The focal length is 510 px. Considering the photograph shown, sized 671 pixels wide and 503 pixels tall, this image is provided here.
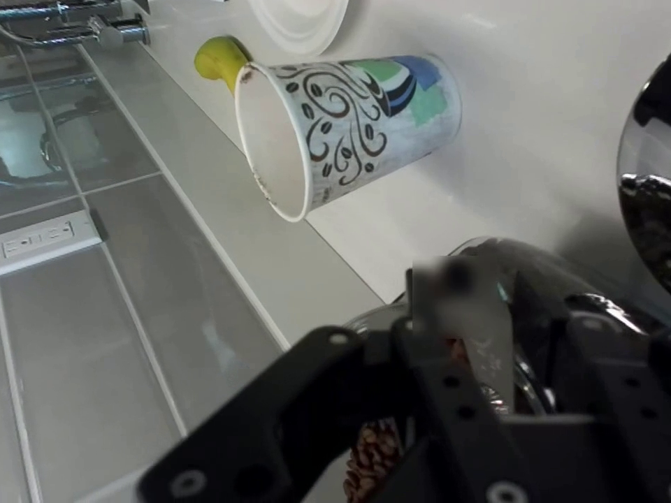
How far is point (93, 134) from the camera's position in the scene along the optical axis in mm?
785

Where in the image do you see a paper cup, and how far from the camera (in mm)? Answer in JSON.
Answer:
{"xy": [359, 126], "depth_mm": 265}

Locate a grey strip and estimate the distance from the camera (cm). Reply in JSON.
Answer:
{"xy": [493, 356], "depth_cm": 16.6}

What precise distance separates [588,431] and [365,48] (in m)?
0.334

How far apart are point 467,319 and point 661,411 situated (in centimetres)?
9.9

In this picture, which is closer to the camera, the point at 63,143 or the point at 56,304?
the point at 56,304

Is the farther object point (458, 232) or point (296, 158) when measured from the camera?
point (458, 232)

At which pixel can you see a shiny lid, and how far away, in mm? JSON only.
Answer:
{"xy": [667, 209], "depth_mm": 197}

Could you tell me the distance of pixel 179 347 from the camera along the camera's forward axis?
47.2 centimetres

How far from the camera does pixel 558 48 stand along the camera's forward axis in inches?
9.14

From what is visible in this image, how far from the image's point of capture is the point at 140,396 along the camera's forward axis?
0.436 meters

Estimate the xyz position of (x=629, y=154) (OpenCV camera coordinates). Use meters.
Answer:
(0.122, -0.040, 0.204)

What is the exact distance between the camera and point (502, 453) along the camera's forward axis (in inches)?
2.92

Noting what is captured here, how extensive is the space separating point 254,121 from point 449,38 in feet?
0.409

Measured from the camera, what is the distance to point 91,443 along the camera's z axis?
1.336 feet

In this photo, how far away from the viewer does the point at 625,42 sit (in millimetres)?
203

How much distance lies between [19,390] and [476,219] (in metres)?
0.396

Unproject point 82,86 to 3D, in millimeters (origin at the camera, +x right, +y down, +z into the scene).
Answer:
(-428, -281, 914)

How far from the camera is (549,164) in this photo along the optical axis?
260mm

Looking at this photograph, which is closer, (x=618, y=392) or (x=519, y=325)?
(x=618, y=392)
